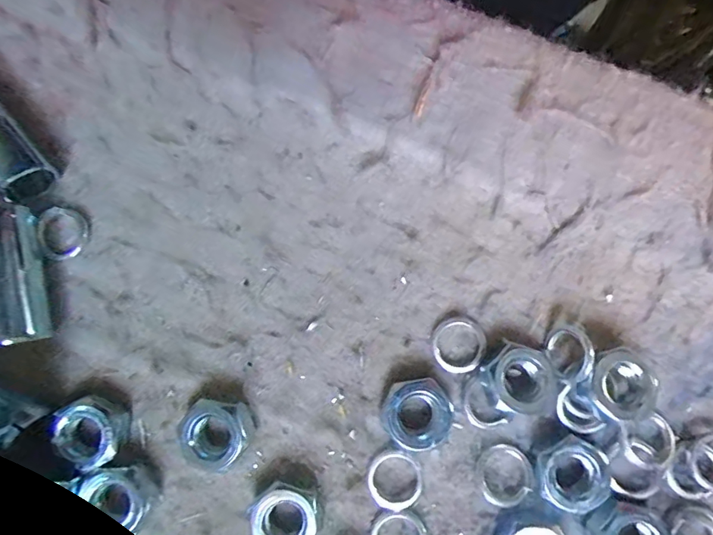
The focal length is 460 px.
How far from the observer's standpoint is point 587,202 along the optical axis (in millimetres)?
116

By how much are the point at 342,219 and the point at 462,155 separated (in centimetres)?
3.5

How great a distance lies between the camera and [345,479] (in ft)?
0.379

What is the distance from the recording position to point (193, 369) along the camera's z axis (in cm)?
11.7

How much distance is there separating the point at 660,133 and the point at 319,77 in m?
0.088

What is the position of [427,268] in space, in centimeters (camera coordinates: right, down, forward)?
(1.8, 0.0, 12.0)

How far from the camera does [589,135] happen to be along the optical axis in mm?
116

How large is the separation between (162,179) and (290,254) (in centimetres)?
3.9

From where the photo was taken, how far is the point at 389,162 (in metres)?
0.119

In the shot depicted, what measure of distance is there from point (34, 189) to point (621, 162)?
0.494 feet

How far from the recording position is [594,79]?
0.120 m

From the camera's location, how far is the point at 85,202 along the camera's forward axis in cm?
12.0

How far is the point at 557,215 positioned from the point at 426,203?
33 millimetres

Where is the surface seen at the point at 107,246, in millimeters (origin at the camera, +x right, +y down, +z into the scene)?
(-65, -5, 119)

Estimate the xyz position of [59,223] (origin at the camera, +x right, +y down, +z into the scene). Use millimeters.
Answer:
(-77, -11, 119)

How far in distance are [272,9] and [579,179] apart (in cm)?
9.1

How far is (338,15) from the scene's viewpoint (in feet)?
0.394

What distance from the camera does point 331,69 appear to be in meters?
0.117
